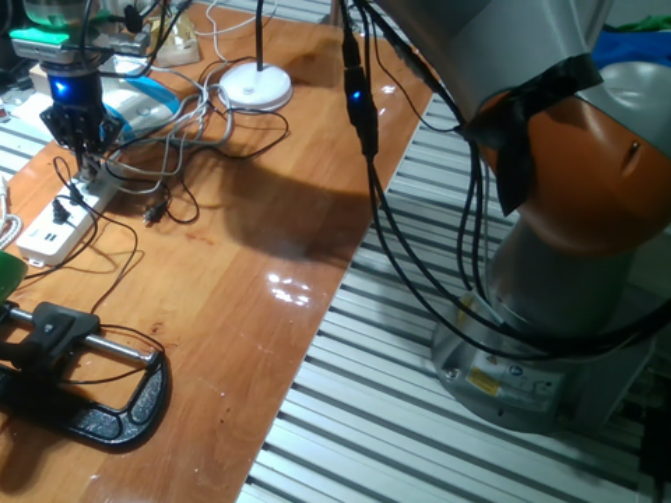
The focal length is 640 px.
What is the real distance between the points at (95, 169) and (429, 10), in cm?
62.2
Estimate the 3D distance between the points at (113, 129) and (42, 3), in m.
0.200
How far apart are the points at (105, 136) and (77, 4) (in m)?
0.197
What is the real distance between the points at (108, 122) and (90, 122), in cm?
2.8
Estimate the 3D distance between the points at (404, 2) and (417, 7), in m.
0.013
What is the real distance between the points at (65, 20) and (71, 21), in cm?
1.0
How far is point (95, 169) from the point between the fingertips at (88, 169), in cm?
2.1
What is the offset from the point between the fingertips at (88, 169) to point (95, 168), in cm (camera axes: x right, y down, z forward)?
1.5, 0.0, -1.6
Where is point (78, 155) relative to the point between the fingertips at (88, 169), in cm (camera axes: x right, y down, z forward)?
-1.2, -2.0, -1.4
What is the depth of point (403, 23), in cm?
57.3
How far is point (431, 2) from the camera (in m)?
0.536
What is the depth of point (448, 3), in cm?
53.0
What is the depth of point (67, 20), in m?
0.847
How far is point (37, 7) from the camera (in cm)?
83.2
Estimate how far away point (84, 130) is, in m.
0.970
